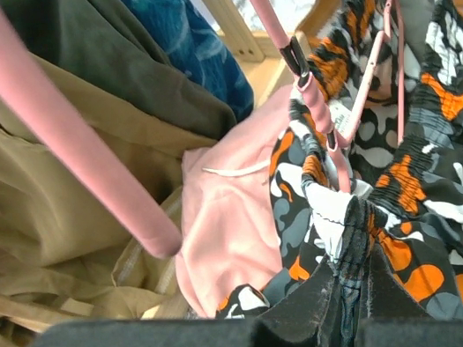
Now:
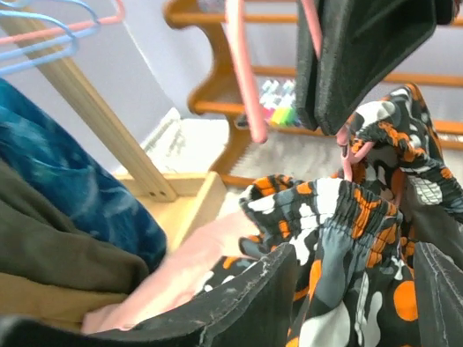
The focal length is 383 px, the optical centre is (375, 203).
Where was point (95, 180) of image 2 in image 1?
[187, 16]
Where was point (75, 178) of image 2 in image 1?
[168, 8]
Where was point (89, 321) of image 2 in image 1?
[187, 158]
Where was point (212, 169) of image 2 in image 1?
[299, 29]
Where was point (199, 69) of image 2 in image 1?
out of view
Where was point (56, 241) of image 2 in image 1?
[155, 72]
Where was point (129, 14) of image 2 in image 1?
out of view
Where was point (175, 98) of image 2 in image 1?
out of view
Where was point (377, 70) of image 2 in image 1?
moved
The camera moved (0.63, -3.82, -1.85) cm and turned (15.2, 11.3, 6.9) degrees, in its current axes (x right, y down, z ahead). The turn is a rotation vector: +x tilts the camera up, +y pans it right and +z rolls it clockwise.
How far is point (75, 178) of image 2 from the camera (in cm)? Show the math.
Match in image 1: (168, 8)
Lens distortion: too large to triangulate
Depth: about 37.0 cm
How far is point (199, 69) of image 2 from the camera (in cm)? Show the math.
Match in image 1: out of view, so can't triangulate
Depth: about 86.9 cm
